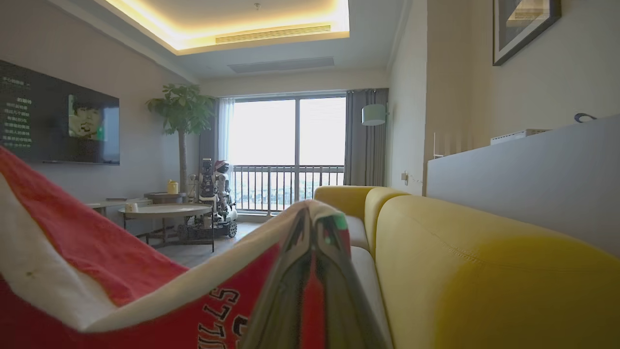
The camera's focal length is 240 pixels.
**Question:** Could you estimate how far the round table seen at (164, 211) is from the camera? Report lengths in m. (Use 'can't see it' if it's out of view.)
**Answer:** 2.20

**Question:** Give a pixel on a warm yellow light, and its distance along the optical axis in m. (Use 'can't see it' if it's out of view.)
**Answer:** (227, 23), 2.80 meters

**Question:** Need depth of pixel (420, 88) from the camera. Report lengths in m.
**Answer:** 1.78

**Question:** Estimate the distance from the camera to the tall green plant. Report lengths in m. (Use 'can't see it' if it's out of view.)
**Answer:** 3.21

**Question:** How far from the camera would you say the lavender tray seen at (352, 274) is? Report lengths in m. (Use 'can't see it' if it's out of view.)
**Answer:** can't see it

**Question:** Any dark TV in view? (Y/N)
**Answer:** Y

